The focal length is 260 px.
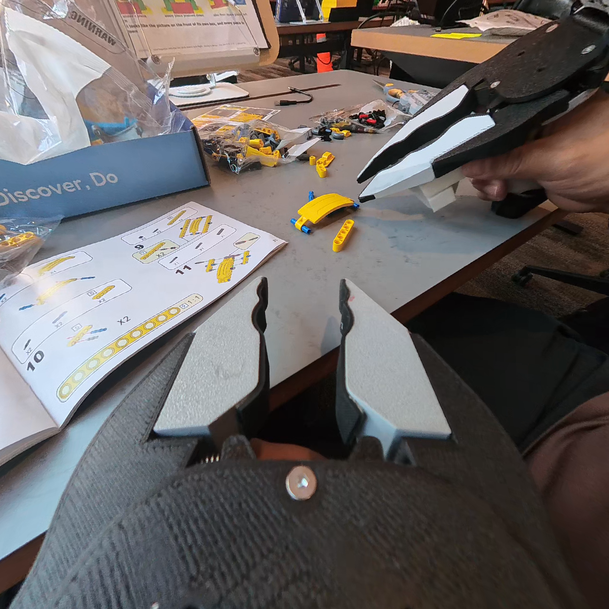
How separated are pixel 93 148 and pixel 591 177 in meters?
0.388

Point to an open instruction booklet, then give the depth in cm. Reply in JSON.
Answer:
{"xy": [115, 296], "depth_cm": 17.2}

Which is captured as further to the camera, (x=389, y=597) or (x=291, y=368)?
(x=291, y=368)

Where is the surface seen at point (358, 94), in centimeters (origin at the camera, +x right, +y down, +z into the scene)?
(12.2, -46.9, 57.2)

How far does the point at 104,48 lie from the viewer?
0.237 metres

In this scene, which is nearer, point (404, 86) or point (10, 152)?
point (10, 152)

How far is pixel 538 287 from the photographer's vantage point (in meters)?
1.083

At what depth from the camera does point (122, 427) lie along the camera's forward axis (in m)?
0.063

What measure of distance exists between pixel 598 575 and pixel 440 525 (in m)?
0.150

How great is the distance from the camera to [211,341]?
89 mm

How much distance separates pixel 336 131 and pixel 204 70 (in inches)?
11.19

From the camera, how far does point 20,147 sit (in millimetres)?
191

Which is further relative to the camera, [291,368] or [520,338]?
[520,338]

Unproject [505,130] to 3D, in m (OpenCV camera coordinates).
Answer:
(0.125, -0.108, 0.159)

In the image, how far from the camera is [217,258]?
0.209 metres

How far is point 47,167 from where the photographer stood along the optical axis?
213mm

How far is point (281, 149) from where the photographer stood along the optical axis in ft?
1.131

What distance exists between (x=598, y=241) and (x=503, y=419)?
5.681ft
